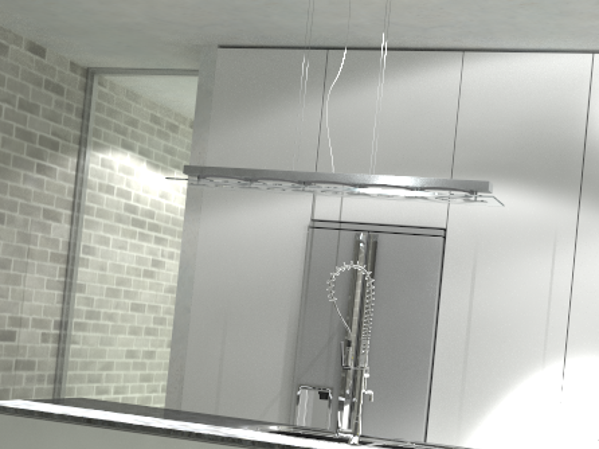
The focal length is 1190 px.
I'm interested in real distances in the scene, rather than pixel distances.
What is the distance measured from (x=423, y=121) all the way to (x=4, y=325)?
279cm

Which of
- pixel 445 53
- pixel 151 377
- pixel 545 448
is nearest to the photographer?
pixel 545 448

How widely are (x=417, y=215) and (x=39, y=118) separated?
8.23ft

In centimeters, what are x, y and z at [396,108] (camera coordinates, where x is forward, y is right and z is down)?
(652, 53, -63)

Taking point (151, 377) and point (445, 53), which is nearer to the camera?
point (445, 53)

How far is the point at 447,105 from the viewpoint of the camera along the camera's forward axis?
6.43 metres

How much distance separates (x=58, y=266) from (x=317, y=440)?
339 cm

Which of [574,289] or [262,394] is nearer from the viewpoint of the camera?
[574,289]

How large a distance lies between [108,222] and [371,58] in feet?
7.15

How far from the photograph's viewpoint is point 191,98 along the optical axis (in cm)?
764

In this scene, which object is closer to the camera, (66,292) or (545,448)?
(545,448)

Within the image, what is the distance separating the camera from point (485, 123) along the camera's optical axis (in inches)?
250

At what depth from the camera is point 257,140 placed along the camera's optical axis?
22.2 ft

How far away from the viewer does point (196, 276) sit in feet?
22.2

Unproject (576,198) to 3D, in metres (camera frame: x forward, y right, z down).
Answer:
(6.16, 1.42, -0.13)

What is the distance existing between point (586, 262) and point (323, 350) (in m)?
1.46

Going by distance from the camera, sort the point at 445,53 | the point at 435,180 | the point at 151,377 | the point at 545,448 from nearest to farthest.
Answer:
the point at 435,180
the point at 545,448
the point at 445,53
the point at 151,377

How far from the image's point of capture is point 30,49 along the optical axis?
7232mm

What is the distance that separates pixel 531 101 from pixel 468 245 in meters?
0.81

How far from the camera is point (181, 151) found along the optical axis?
762 centimetres

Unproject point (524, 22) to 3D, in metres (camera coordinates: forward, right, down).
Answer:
(5.83, 1.08, -0.97)

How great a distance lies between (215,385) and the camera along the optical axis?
6664 millimetres

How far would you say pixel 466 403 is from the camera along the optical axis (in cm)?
621
